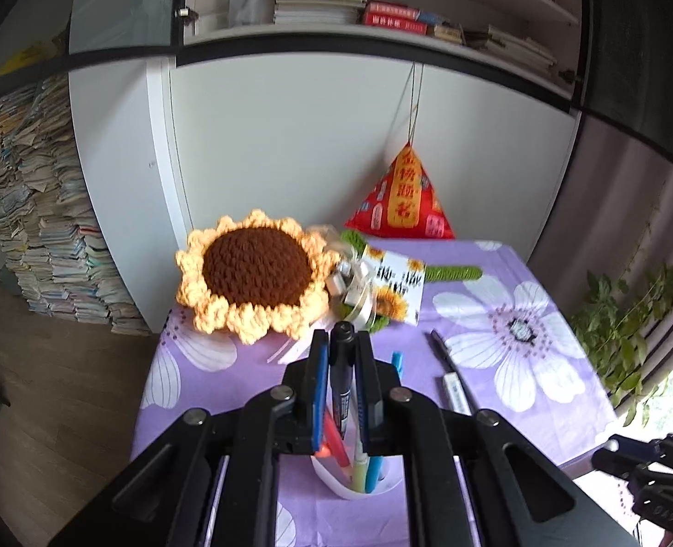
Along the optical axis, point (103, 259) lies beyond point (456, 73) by 9.0 inches.
